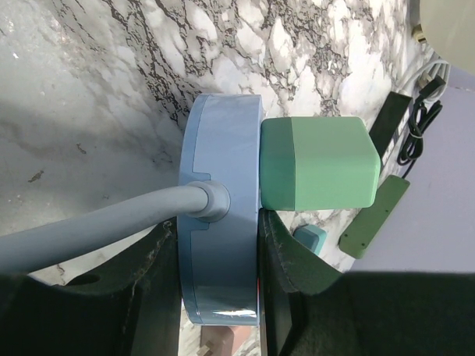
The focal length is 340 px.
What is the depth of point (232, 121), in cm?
12.7
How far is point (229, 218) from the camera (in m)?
0.115
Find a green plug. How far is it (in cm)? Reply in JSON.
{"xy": [320, 164], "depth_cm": 12.6}
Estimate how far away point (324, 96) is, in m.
0.307
